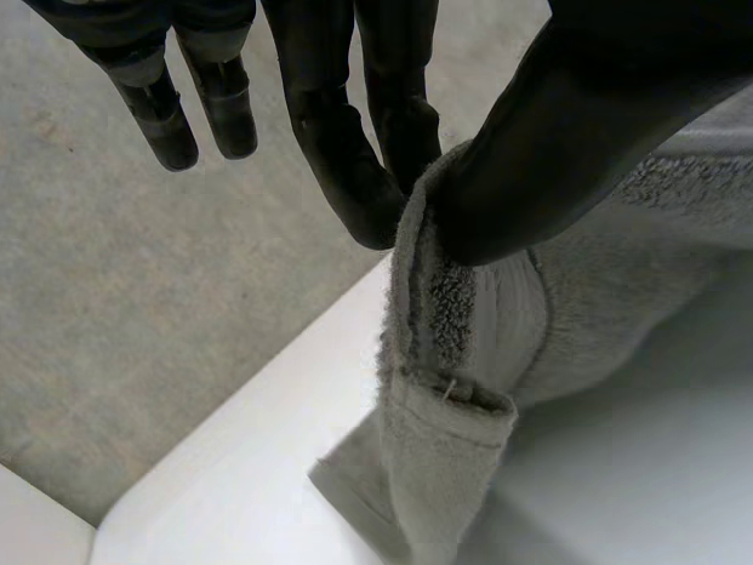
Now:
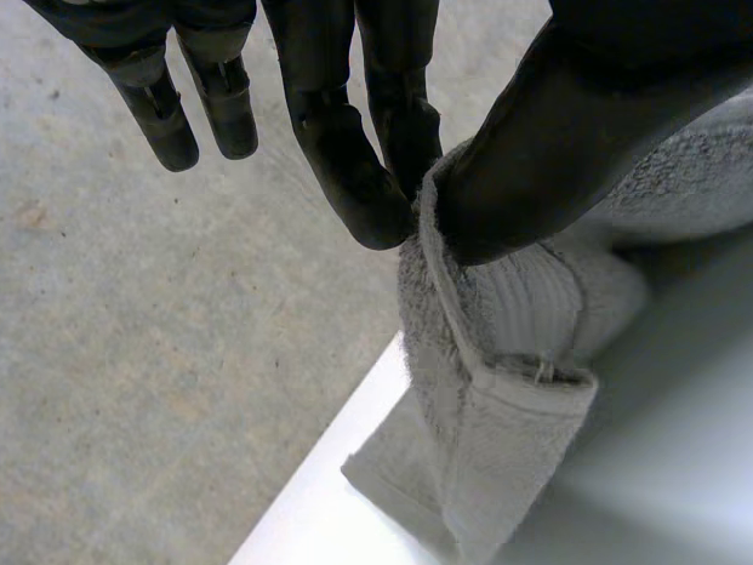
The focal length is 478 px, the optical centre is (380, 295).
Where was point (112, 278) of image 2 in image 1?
[111, 198]
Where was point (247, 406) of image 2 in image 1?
[213, 326]
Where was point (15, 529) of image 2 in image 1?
[12, 389]
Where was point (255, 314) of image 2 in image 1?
[232, 251]
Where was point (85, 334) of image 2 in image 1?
[82, 243]
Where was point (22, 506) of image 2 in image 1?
[19, 373]
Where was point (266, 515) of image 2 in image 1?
[215, 413]
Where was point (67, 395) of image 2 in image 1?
[62, 292]
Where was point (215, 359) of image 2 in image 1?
[192, 283]
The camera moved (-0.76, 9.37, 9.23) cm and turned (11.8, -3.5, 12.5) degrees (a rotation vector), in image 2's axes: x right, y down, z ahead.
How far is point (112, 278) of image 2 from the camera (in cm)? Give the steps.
Same point in image 1: (111, 198)
Lens distortion: small
Without the rotation = (111, 198) rotated by (-11.8, 3.5, -12.5) degrees = (147, 353)
Disparity in y = 353 - 278 = 75 px
Pixels from centre = 353 - 295 = 58 px
Depth = (focal length × move down - pixels from centre × move ahead) / disparity = (478 × 9.37 - 58 × 9.23) / 75 = (4478.86 - 535.34) / 75 = 3943.52 / 75 = 52.6 cm
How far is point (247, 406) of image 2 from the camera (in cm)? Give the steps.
Same point in image 1: (213, 326)
Lens distortion: small
Without the rotation = (213, 326) rotated by (-11.8, 3.5, -12.5) degrees = (260, 459)
Disparity in y = 459 - 406 = 53 px
Pixels from centre = 459 - 295 = 164 px
Depth = (focal length × move down - pixels from centre × move ahead) / disparity = (478 × 9.37 - 164 × 9.23) / 53 = (4478.86 - 1513.72) / 53 = 2965.14 / 53 = 55.9 cm
